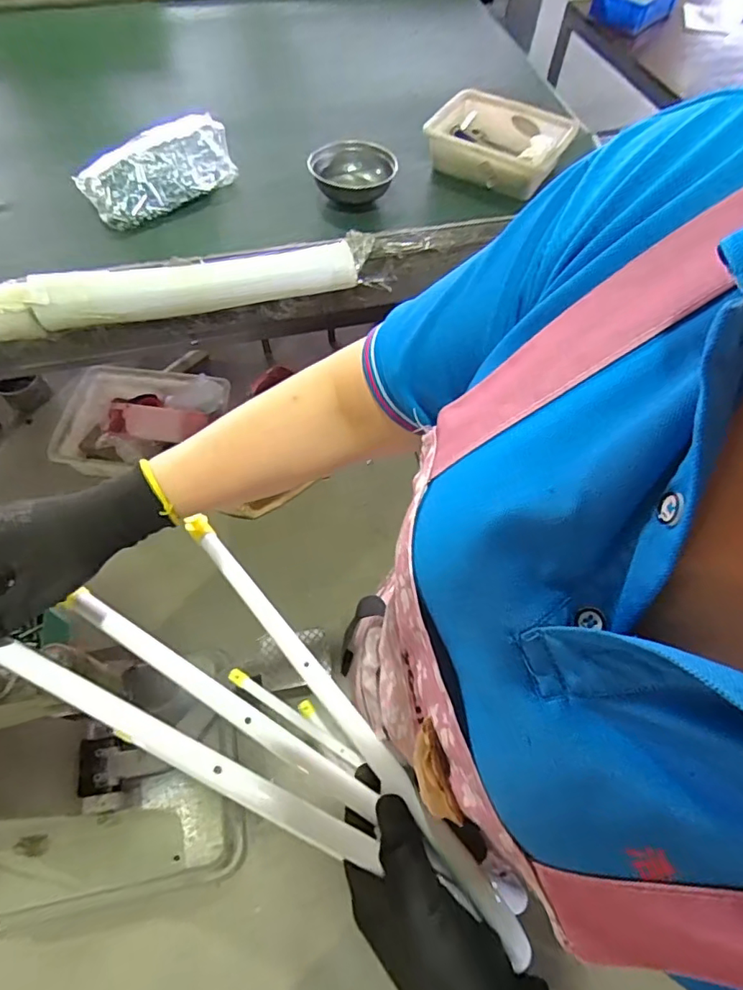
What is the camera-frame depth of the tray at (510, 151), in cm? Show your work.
Edge pixels: (427, 120), (557, 163)
True size parallel to the image plane ≈ 26.7 cm
Size in pixels = √((557 − 427)² + (163 − 120)²) = 137 px
Focal length ≈ 530 px
Depth = focal length × true size ÷ size in pixels = 530 × 26.7 ÷ 137 = 103.3 cm
